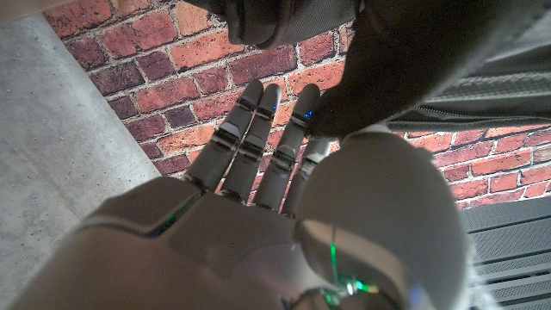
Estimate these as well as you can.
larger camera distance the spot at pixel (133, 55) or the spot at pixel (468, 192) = The spot at pixel (468, 192)
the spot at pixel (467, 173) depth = 67 cm
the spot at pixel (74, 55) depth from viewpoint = 50 cm
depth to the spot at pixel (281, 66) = 52 cm
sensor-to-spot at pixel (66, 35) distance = 48 cm
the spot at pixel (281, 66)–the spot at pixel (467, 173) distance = 72 cm
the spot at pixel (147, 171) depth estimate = 79 cm
